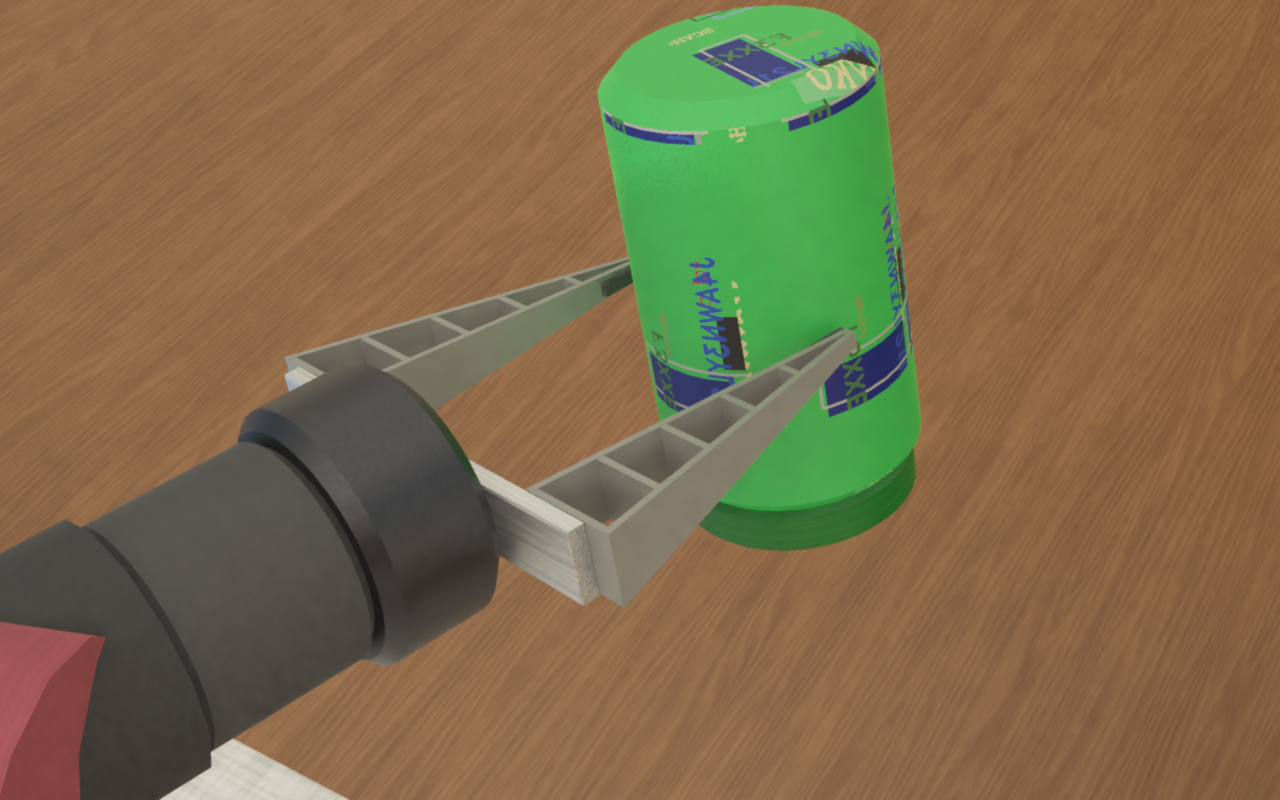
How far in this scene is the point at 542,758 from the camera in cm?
165.1

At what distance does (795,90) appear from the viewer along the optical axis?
529mm

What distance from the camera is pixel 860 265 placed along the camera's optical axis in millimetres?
558

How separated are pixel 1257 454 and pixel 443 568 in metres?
1.573

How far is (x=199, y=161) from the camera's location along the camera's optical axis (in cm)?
224.1

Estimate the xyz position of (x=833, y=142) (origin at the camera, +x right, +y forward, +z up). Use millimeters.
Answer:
(52, 536, 70)

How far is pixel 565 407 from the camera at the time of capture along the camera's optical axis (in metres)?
1.958

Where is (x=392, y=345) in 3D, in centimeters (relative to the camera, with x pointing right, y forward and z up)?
(-7.4, 59.3, 1.6)

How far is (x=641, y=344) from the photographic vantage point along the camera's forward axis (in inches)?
79.85

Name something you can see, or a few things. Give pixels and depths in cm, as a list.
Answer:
- jar (771, 253): 54.5 cm

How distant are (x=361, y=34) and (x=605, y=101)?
1943mm

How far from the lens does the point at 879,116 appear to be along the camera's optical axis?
1.807 feet

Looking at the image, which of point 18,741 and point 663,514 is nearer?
point 18,741

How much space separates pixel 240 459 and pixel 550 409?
4.802 feet

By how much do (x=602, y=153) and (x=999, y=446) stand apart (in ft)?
2.004

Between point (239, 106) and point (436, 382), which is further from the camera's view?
point (239, 106)

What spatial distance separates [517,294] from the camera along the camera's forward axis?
1.983ft

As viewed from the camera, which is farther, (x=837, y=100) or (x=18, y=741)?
(x=837, y=100)
